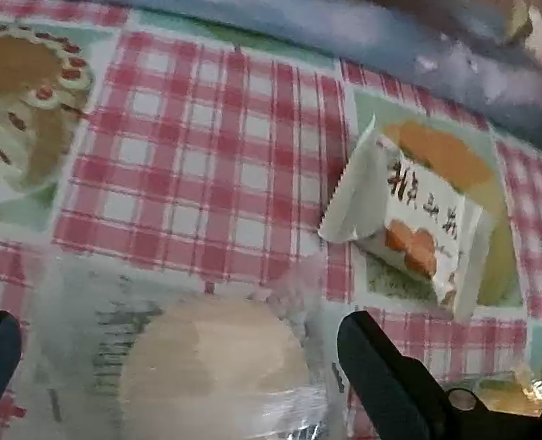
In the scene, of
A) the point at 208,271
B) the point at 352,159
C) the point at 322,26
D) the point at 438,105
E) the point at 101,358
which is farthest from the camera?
the point at 438,105

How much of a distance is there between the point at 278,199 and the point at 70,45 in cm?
12.8

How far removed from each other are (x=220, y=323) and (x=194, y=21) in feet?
0.558

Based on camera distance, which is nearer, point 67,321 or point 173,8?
point 67,321

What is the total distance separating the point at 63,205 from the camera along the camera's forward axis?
0.140m

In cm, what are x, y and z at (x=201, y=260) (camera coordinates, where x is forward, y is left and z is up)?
(15.1, 2.6, -1.6)

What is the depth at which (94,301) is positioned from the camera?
0.132 m

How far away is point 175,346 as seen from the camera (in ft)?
0.336

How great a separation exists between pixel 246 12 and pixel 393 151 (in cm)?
10.7

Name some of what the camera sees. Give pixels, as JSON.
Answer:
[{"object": "clear wrapper", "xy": [217, 383]}]

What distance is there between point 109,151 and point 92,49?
6.3 cm

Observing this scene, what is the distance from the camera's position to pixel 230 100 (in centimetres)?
18.6

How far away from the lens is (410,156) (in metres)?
0.212

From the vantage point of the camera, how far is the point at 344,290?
16.7 cm

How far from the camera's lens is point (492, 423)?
6.8 centimetres

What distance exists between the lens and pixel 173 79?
0.181 meters

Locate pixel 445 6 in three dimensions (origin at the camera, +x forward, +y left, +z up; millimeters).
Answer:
(195, -108, 117)
